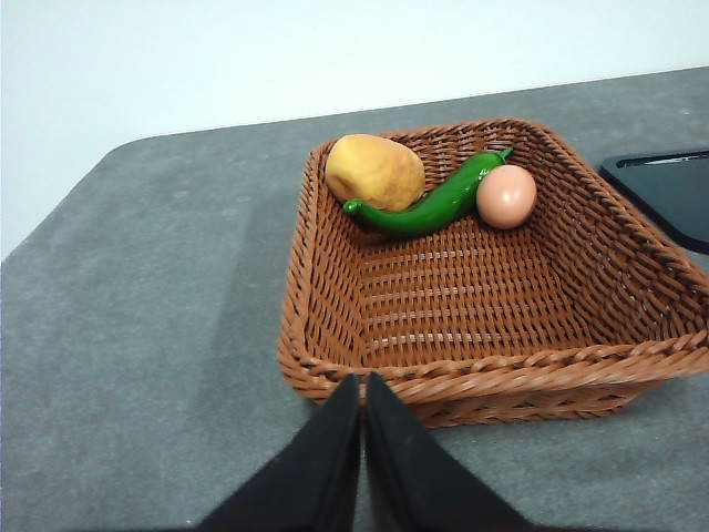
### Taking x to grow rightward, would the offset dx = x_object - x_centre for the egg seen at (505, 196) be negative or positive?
positive

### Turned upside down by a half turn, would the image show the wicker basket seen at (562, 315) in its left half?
yes

